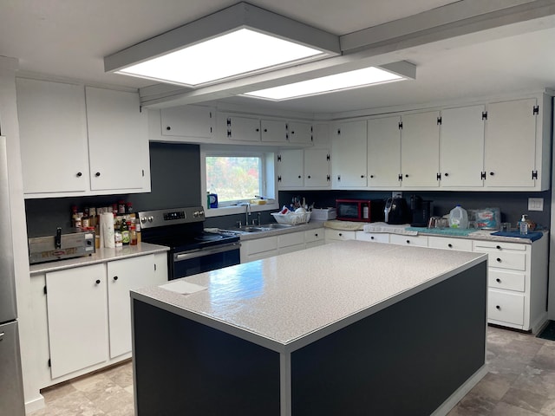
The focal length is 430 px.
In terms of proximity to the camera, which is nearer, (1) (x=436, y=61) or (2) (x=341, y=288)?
(2) (x=341, y=288)

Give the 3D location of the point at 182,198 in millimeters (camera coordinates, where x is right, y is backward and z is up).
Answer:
(-953, -4305, 100)

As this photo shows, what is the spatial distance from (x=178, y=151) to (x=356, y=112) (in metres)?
2.10

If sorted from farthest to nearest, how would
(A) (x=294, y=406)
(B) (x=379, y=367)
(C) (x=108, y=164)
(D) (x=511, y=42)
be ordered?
(C) (x=108, y=164) > (D) (x=511, y=42) > (B) (x=379, y=367) > (A) (x=294, y=406)

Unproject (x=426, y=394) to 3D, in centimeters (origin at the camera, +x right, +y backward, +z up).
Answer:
(82, -236, -103)

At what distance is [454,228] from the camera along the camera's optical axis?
14.2ft

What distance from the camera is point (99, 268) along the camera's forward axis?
10.2ft

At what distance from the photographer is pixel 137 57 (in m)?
2.20

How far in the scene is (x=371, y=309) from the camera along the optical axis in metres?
1.84

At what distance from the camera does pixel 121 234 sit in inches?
143

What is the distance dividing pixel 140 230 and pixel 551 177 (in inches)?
151

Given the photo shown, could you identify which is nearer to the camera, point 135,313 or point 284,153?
point 135,313

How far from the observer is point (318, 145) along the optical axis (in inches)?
205

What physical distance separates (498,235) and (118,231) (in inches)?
131

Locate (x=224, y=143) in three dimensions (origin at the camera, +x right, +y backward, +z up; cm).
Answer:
(-53, -425, 64)

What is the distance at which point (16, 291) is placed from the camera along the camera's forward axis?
8.75 ft

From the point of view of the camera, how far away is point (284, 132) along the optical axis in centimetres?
486

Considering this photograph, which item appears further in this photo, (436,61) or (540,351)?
(540,351)

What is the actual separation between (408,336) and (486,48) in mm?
1702

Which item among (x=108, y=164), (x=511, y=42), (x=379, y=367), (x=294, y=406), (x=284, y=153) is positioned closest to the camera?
(x=294, y=406)

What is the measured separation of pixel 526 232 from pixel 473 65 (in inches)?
71.3

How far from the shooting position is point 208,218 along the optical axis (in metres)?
4.63

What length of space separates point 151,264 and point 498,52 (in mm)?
2856
